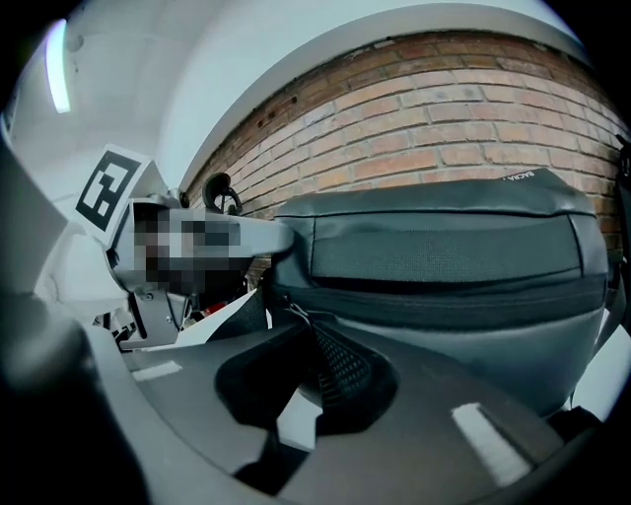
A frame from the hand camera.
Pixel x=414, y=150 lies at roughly 296 mm from the camera.
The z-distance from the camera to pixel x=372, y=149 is 350 mm.
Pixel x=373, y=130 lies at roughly 331 mm from the camera.
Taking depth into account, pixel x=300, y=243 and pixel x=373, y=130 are 416 mm apart.
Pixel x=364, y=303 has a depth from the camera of 107 mm.
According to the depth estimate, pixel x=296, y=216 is 138 mm from the camera.
